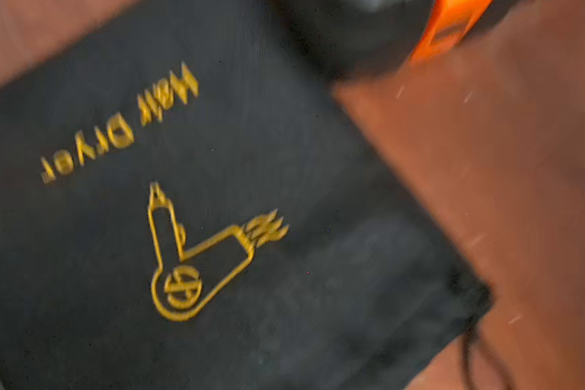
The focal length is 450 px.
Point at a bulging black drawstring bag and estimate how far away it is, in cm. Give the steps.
Position in the image: (210, 283)
Endpoints: (7, 388), (356, 129)
Apparent size = √((356 - 7)² + (388 - 129)²) = 435 px
Actual size ≈ 21.0 cm
Depth = focal length · actual size / apparent size = 450 · 21.0 / 435 = 21.7 cm
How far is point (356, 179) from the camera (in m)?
0.251
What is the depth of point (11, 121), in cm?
24.3
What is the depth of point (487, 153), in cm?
26.8
